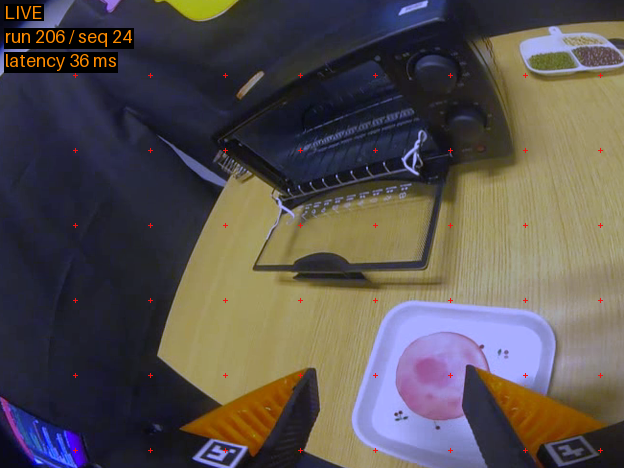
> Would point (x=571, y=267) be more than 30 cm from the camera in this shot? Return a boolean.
False
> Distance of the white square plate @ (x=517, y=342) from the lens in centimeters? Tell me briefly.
Depth: 18.9 cm.
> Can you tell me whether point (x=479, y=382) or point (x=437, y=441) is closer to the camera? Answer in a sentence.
Pretty sure it's point (x=479, y=382).
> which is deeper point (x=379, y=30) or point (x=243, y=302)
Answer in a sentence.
Point (x=243, y=302), it's more distant.
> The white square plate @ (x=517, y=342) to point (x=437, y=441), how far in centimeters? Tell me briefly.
Around 11.9 cm.
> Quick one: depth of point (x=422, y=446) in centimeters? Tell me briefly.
About 18.6 cm.
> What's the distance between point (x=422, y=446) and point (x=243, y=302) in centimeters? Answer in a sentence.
That's roughly 34.9 cm.
